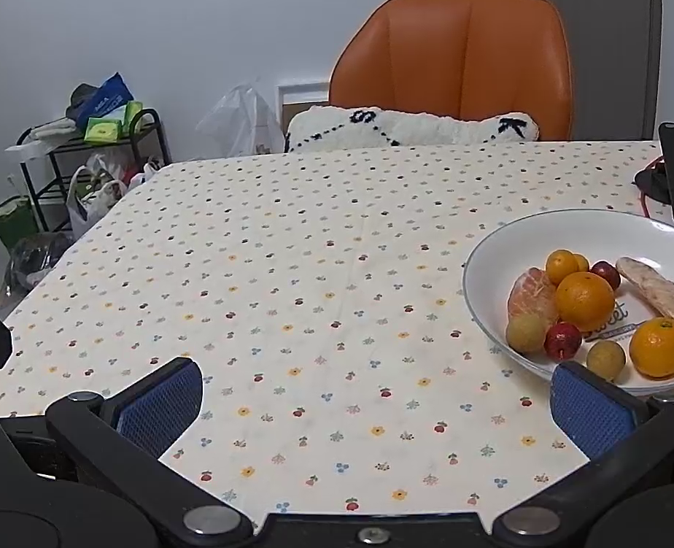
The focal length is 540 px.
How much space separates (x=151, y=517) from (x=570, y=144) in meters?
0.681

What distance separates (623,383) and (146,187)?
60.0 centimetres

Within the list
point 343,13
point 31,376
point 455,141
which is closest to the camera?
point 31,376

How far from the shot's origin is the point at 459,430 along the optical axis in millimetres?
307

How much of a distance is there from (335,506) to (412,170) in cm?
43.0

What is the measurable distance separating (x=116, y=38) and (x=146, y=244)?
67.15 inches

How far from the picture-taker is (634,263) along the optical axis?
36.1cm

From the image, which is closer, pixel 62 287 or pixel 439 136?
pixel 62 287

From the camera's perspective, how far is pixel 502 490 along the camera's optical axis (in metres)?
0.267

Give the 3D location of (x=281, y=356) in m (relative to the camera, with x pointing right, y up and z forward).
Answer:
(-0.039, -0.059, 0.384)

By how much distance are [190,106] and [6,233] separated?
37.80 inches

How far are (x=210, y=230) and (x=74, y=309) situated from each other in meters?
0.166

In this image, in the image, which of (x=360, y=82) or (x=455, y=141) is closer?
(x=455, y=141)

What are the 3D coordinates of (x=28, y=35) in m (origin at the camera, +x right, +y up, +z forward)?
(-1.336, 0.977, 1.888)

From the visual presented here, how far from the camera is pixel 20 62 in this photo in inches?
77.24

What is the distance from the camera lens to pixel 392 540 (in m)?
0.057

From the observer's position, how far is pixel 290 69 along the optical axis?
1.846 metres

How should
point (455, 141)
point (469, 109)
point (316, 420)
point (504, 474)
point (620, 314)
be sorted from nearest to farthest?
1. point (504, 474)
2. point (316, 420)
3. point (620, 314)
4. point (455, 141)
5. point (469, 109)

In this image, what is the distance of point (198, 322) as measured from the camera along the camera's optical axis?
1.407ft

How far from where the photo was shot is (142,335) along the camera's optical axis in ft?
1.388

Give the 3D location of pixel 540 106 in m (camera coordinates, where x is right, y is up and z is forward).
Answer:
(0.324, 0.266, 0.800)

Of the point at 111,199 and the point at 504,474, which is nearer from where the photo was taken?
the point at 504,474

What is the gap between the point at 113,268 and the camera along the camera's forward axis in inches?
20.44
